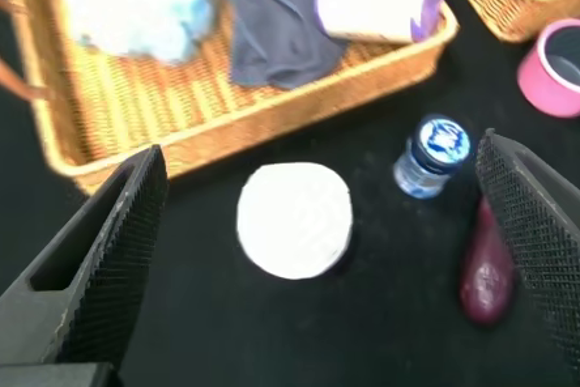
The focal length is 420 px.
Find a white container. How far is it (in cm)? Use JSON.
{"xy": [294, 220], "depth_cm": 37.9}
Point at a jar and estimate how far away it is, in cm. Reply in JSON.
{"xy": [434, 157], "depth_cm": 34.0}
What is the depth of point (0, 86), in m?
0.455
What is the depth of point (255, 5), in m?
0.448
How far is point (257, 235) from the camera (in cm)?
37.5
